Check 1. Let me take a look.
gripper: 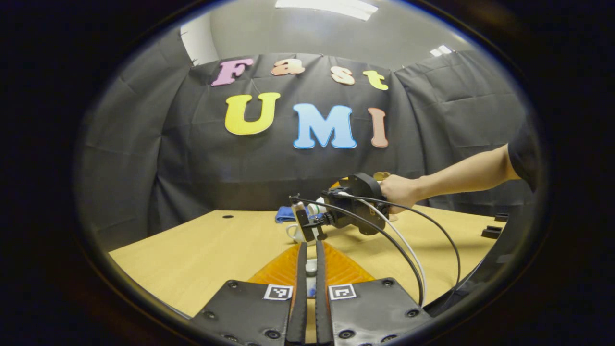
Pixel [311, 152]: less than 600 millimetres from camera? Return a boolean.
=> false
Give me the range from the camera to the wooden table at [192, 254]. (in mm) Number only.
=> 270
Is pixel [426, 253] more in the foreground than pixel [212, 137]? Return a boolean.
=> true
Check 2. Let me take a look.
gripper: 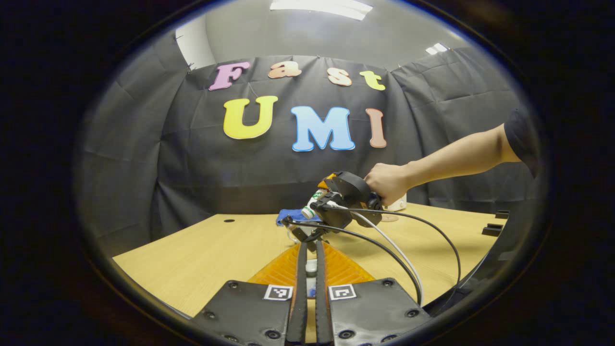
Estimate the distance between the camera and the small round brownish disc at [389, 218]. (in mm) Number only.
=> 581
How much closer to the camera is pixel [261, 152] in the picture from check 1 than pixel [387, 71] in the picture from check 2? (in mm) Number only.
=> 191
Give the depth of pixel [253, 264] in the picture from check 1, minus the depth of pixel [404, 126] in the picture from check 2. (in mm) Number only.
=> -655
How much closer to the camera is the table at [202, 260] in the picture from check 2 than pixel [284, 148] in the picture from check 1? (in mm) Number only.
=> 566
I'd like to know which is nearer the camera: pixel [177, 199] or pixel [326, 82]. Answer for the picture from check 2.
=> pixel [177, 199]
